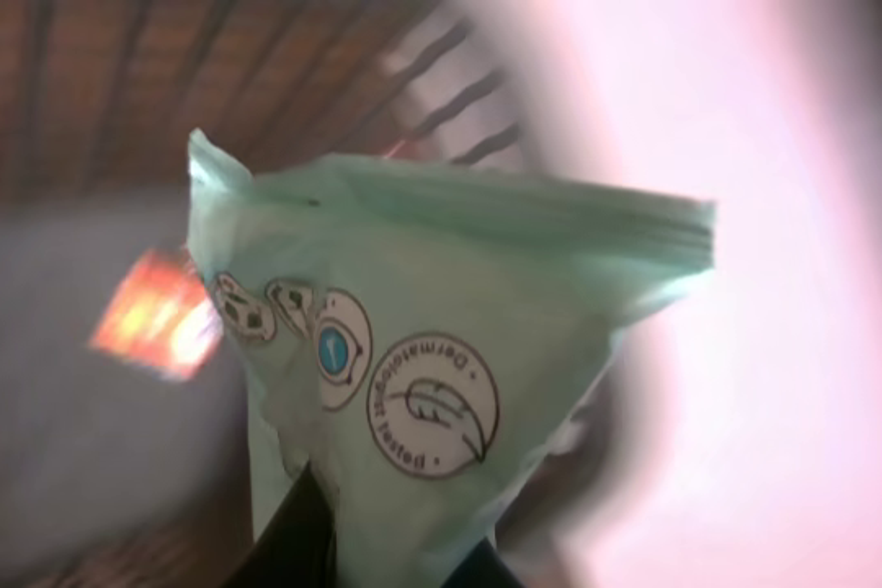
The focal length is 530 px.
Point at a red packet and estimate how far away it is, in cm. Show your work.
Location: (159, 329)
Endpoints: (118, 290), (216, 342)
Apparent span = √((216 - 118)² + (342 - 290)²) = 111 px
True span ≈ 7.7 cm
Distance = focal length · true span / apparent span = 530 · 7.7 / 111 = 36.8 cm
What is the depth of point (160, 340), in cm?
37.6
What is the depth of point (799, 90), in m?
0.39
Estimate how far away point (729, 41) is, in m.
0.41
